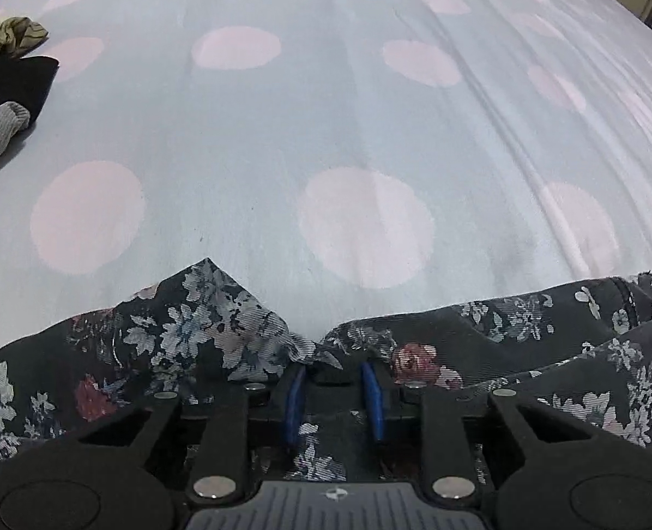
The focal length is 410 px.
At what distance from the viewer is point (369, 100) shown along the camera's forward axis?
252 mm

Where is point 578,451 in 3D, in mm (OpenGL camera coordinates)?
(48, -35, -61)

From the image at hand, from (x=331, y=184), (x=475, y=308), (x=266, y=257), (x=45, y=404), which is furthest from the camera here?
(x=331, y=184)

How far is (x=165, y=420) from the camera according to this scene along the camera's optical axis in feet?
0.26

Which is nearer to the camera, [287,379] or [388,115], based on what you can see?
[287,379]

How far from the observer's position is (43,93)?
220 mm

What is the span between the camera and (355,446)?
0.12 meters

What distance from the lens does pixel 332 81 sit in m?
0.26

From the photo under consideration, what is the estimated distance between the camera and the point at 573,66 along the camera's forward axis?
35.5 centimetres

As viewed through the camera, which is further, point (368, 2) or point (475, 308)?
point (368, 2)

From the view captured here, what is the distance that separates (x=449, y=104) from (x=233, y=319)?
0.22m

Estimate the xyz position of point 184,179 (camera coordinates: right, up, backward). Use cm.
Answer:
(-7.3, 4.4, -19.9)

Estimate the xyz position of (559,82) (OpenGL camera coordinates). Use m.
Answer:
(0.225, 0.180, -0.321)

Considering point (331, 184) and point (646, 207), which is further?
point (646, 207)

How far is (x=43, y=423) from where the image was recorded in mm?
106

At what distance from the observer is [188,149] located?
0.690ft

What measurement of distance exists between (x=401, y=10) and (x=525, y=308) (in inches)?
13.28

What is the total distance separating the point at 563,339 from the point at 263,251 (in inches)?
5.38

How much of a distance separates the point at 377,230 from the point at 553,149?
16.8cm

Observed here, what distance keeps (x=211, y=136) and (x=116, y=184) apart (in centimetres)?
6.0

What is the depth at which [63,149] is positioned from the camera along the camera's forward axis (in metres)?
0.20

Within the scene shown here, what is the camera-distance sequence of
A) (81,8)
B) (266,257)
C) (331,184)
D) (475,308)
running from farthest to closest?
(81,8) → (331,184) → (266,257) → (475,308)

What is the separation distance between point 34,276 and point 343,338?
0.488ft
